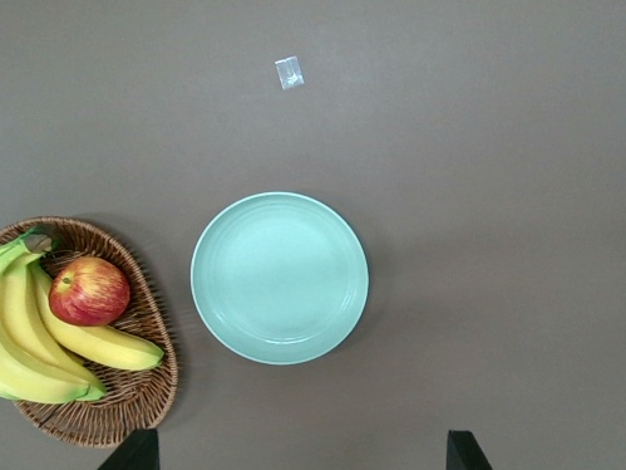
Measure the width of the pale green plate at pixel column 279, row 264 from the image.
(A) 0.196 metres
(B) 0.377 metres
A
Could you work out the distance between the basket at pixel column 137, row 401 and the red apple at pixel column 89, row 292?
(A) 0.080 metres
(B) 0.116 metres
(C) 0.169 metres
C
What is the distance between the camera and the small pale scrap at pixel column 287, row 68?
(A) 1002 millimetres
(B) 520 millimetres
B
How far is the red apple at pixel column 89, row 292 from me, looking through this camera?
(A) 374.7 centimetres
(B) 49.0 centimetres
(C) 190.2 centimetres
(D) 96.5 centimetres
B
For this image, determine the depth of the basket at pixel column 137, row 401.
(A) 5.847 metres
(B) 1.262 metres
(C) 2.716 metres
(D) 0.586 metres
D
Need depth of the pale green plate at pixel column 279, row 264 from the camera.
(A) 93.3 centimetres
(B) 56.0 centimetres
B
